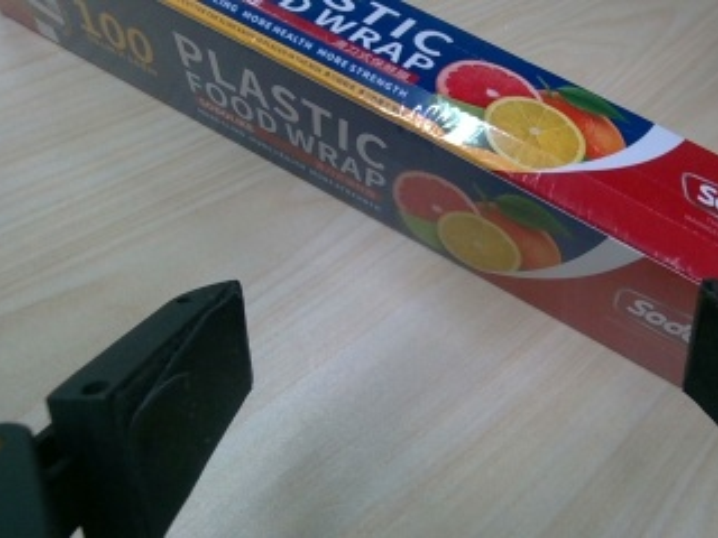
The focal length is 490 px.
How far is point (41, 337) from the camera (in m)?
0.149
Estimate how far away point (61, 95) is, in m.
0.194
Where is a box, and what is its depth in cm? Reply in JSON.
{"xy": [544, 187], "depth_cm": 13.8}
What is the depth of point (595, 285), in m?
0.153
